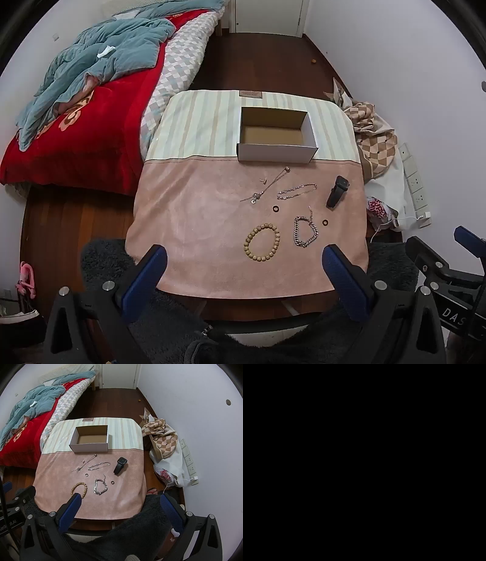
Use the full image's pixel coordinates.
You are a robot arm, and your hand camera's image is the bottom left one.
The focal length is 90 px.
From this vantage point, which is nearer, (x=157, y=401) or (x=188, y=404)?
(x=188, y=404)

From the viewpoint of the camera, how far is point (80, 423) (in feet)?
1.711

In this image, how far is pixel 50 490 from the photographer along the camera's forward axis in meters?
0.349

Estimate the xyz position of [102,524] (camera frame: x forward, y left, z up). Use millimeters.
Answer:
(687, 152, -500)

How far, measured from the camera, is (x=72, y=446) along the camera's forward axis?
39.1 centimetres

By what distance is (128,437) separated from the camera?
1.632ft

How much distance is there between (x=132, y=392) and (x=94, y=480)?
7.476 feet

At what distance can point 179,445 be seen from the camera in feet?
2.544

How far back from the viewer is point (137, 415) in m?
1.284

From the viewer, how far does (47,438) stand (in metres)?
0.461

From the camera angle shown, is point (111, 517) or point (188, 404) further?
point (188, 404)

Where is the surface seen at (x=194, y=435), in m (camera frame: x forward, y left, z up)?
(0.584, -0.628, 0.266)

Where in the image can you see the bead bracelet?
[82, 485]

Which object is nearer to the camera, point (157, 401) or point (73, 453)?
point (73, 453)

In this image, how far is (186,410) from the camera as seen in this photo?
583 mm

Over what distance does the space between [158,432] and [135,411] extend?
79.5 cm

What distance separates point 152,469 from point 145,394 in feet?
5.156

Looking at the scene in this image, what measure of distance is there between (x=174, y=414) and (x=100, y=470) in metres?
0.988
